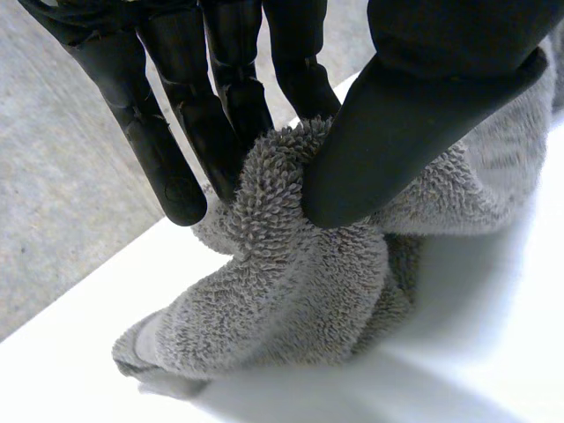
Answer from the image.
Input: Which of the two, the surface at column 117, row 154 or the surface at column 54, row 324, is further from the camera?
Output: The surface at column 117, row 154
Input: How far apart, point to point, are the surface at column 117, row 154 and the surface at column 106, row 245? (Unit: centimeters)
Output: 17.0 cm
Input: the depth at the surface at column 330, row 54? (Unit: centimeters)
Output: 90.3 cm
